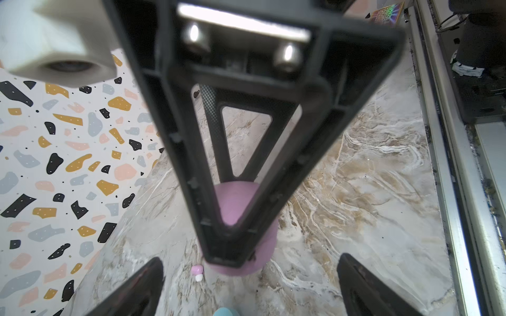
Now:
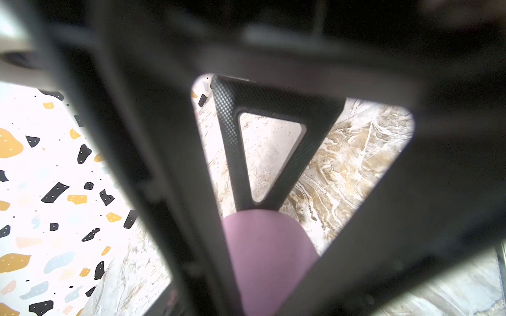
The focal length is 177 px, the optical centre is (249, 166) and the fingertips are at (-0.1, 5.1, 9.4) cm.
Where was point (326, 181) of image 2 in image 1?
[305, 188]
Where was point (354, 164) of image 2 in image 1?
[330, 172]
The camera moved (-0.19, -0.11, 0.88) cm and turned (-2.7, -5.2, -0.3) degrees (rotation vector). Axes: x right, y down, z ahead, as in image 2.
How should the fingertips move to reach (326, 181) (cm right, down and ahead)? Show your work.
In image 1: (305, 188)
Lens distortion: small
With the camera's turn undone = (305, 188) rotated by (2.7, 5.2, 0.3) degrees = (323, 181)
Shift in x = 323 - 326 = -3 px, too small to triangulate
Depth ~ 27.0 cm
Right of the camera = (x - centre x) * depth / focal length = (326 - 249) * 27.0 / 177 = 11.7 cm
Down from the camera = (y - centre y) * depth / focal length = (181 - 166) * 27.0 / 177 = 2.3 cm
Offset = (right, down, depth) - fingertips = (11.7, 2.3, 27.0) - (-0.1, 5.1, 9.4) = (11.8, -2.8, 17.6) cm
Would closing now pinch that exact spot? no
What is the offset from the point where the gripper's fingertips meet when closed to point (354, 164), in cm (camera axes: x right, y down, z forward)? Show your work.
In image 1: (330, 172)
Lens distortion: small
With the camera's turn undone = (330, 172) rotated by (2.7, 5.2, 0.3) degrees = (350, 164)
Shift in x = 350 - 354 = -4 px, too small to triangulate
Depth ~ 26.0 cm
Right of the camera = (x - centre x) * depth / focal length = (354 - 249) * 26.0 / 177 = 15.4 cm
Down from the camera = (y - centre y) * depth / focal length = (164 - 166) * 26.0 / 177 = -0.3 cm
Offset = (right, down, depth) - fingertips = (15.4, -0.3, 26.0) - (-0.1, 5.1, 9.4) = (15.5, -5.4, 16.6) cm
Would closing now pinch that exact spot? no
